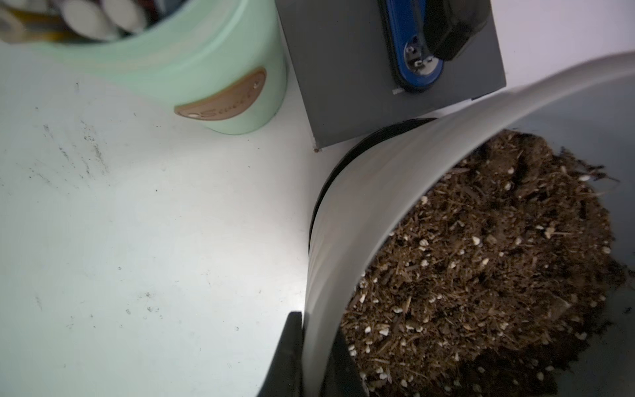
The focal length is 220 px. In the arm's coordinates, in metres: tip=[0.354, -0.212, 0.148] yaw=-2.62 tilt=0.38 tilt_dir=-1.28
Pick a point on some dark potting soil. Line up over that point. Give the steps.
Dark potting soil: pixel (475, 308)
Where the gripper would land: (313, 322)
Offset right in the image ≈ 0.137 m
Offset up in the image ≈ -0.044 m, after correcting for the viewing angle (in raw pixels, the point is above the landing spot)
Image right, in the arm's axes = (cos(yaw), sin(yaw)) = (cos(-2.62), sin(-2.62)) = (-0.867, -0.498)
Image up, in the arm's axes = (-sin(yaw), cos(yaw)) = (0.498, -0.867)
Move = offset right × image right + offset up × image up = 0.137 × (-0.867, -0.498) + (-0.044) × (0.498, -0.867) = (-0.141, -0.030) m
Goal = tip + move = (0.354, -0.212) + (-0.141, -0.030) = (0.213, -0.242) m
Distance to move = √((-0.141)² + (-0.030)²) = 0.144 m
Lined up before moving (within 0.02 m)? 0.144 ≥ 0.02, so no
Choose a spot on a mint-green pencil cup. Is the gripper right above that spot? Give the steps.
Mint-green pencil cup: pixel (206, 62)
Where the gripper would land: (313, 322)
Offset right in the image ≈ -0.042 m
Offset up in the image ≈ 0.101 m
Image right, in the arm's axes = (cos(yaw), sin(yaw)) = (cos(-2.62), sin(-2.62)) = (-0.867, -0.498)
Image up, in the arm's axes = (-sin(yaw), cos(yaw)) = (0.498, -0.867)
Move = offset right × image right + offset up × image up = -0.042 × (-0.867, -0.498) + 0.101 × (0.498, -0.867) = (0.087, -0.067) m
Goal = tip + move = (0.354, -0.212) + (0.087, -0.067) = (0.441, -0.279) m
Distance to move = √(0.087² + (-0.067)²) = 0.110 m
Lined up (within 0.02 m)? 0.110 ≥ 0.02, so no
